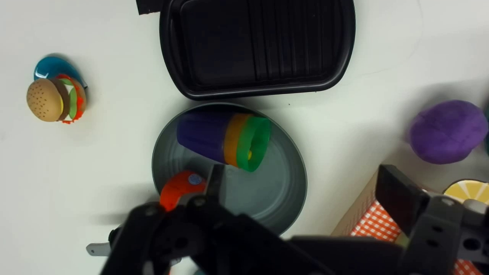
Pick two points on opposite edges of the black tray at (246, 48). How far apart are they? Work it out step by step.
Physical size ≈ 25.4 cm
Edge pixels: (162, 50), (352, 50)
Size in the image = 352 − 162 = 190 px
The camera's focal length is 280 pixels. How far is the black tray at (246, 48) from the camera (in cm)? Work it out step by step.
Depth = focal length × physical size ÷ size in the image = 280 × 25.4 ÷ 190 = 37.4 cm
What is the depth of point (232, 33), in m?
0.395
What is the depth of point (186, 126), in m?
0.399
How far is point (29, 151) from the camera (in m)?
0.560
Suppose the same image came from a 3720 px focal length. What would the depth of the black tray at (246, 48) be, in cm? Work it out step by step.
Depth = focal length × physical size ÷ size in the image = 3720 × 25.4 ÷ 190 = 497.3 cm
